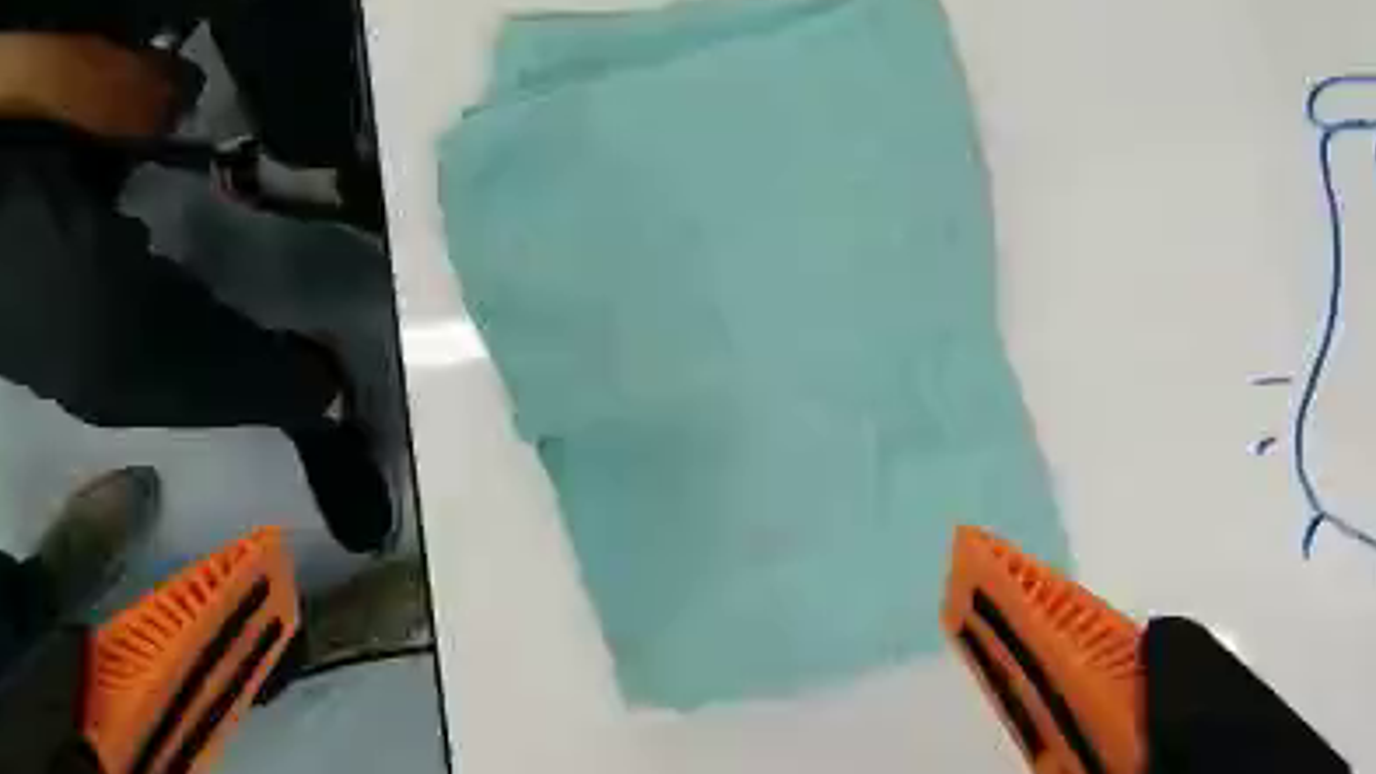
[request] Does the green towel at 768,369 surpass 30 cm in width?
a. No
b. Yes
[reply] a
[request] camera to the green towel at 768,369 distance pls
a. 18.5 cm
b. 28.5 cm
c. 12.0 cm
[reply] b
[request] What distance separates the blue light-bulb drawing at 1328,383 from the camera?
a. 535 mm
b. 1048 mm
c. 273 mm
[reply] c
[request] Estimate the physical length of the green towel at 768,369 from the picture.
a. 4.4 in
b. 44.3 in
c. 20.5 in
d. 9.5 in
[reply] d
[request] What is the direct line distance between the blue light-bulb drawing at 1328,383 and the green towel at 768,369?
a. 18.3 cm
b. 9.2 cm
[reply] a
